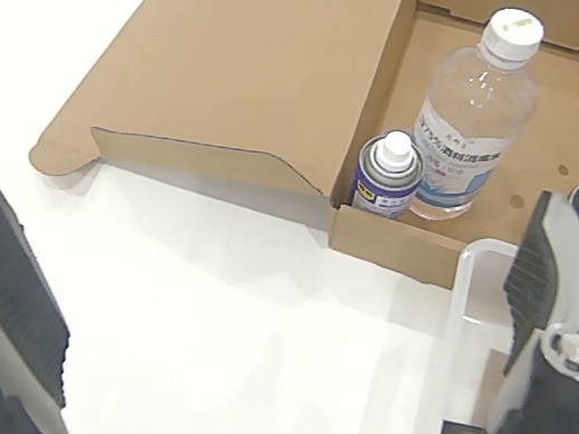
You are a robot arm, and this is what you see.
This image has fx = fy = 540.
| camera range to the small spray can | 339 mm |
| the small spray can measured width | 41 mm |
